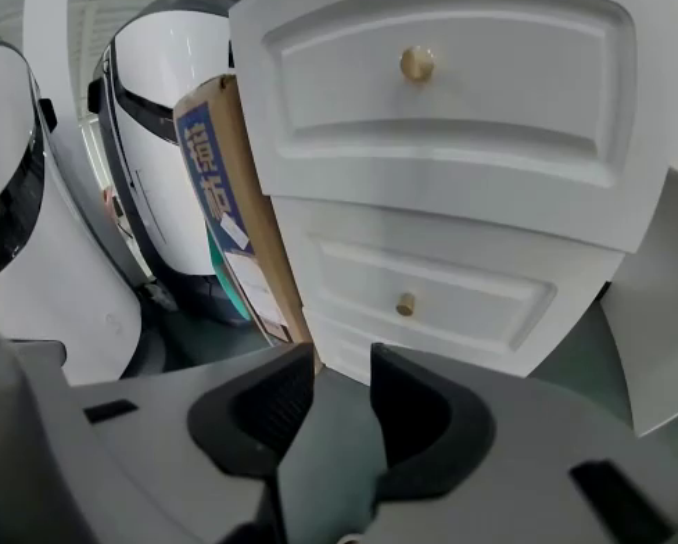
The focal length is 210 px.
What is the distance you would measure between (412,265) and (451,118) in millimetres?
145

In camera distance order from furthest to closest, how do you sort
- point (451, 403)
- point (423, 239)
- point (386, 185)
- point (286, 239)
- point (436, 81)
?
point (286, 239) > point (423, 239) > point (386, 185) > point (436, 81) > point (451, 403)

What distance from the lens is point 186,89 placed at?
31.2cm

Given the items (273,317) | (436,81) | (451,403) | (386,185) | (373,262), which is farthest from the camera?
(273,317)

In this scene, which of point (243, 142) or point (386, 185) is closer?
point (386, 185)

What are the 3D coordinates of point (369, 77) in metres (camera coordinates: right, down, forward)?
(0.021, -0.138, 0.112)

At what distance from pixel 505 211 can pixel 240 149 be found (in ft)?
0.921

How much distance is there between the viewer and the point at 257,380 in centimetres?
6.9

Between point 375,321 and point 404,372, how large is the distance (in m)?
0.238

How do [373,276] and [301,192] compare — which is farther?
[373,276]

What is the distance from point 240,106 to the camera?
19.0 centimetres

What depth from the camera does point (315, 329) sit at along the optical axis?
16.78 inches

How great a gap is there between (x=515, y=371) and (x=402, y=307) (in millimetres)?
203

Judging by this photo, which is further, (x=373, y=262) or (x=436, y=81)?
(x=373, y=262)

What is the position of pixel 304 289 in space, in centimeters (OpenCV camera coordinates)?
(-5.9, 3.0, 35.6)

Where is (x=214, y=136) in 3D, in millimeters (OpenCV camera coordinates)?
(-161, -167, 212)

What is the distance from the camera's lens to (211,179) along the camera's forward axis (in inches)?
10.45

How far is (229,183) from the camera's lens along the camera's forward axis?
25.3 centimetres

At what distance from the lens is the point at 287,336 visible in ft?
1.600

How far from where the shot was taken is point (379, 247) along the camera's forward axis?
22.4cm

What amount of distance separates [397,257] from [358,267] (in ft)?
0.182

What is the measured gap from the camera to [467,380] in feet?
0.212

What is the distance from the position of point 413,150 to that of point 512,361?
291mm
